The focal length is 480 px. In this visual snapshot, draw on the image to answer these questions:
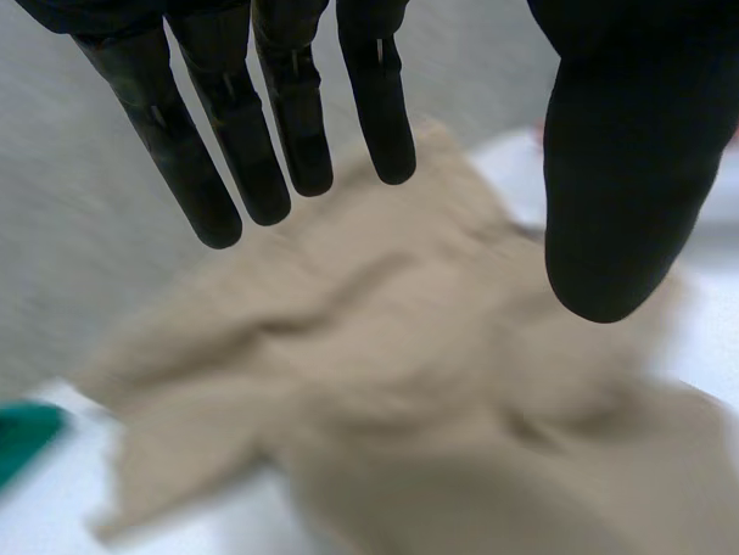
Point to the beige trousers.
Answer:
[406,394]

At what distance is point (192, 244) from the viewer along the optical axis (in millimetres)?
682

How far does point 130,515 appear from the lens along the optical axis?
310 mm

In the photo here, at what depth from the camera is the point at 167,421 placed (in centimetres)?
39.4

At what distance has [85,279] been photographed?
61.6 cm

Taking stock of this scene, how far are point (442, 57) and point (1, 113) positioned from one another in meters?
0.67

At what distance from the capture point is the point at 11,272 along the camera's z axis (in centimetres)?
57.3

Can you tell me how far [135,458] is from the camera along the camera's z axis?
0.36 meters

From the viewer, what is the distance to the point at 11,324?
0.58m

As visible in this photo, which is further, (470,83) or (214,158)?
(470,83)

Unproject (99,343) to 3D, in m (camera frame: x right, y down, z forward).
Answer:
(-0.362, 0.089, 0.636)

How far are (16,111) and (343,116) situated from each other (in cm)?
43.9

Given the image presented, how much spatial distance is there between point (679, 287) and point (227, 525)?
12.79 inches

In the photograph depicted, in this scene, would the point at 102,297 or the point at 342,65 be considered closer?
the point at 102,297

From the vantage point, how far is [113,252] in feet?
2.06

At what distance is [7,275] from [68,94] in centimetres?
23.2

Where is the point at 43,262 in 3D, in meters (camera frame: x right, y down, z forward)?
(-0.406, -0.019, 0.589)

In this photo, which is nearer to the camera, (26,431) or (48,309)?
(26,431)
